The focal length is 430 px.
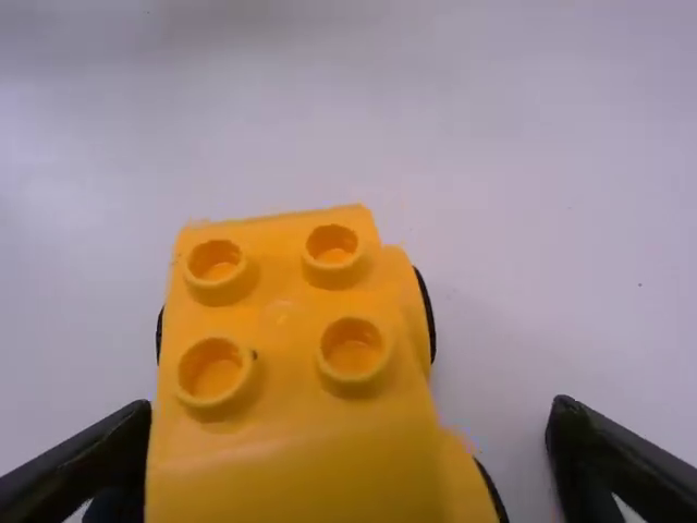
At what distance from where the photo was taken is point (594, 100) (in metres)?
0.198

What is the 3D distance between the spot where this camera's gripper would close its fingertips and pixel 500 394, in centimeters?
4.1

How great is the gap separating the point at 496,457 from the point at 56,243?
156mm

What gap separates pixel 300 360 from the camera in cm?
6.7

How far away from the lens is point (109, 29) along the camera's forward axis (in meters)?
0.268

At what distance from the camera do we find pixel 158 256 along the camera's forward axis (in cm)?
14.4

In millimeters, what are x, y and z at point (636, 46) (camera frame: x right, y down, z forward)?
(157, -121, 231)

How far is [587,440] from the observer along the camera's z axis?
3.06 inches

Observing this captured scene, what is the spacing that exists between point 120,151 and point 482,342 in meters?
0.167

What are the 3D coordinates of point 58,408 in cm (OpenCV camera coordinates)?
(-7.7, 3.7, 11.1)

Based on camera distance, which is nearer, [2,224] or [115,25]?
[2,224]

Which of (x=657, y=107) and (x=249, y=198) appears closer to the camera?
(x=249, y=198)

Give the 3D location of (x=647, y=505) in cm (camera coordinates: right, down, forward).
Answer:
(4.4, 3.6, 6.3)

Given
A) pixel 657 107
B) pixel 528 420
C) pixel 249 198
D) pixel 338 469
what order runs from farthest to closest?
pixel 657 107 → pixel 249 198 → pixel 528 420 → pixel 338 469

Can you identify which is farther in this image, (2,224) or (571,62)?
(571,62)

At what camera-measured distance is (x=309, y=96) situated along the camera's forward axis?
0.208 m

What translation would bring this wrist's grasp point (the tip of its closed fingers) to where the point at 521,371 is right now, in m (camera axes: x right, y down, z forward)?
(0.045, -0.007, 0.019)

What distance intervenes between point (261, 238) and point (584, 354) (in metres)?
0.093

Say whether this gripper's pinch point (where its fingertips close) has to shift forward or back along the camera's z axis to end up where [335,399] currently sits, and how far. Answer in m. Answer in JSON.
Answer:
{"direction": "back", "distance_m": 0.032}

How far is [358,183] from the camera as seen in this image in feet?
0.541

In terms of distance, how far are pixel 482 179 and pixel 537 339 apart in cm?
7.0

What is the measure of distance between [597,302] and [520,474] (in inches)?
2.32

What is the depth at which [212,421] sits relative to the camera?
2.40 inches

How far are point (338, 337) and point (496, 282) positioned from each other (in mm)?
80

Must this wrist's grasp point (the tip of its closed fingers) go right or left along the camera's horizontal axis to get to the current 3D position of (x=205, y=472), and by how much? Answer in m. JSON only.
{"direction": "left", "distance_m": 0.020}

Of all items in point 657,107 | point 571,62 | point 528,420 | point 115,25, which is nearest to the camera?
point 528,420

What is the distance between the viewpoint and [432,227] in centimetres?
14.9
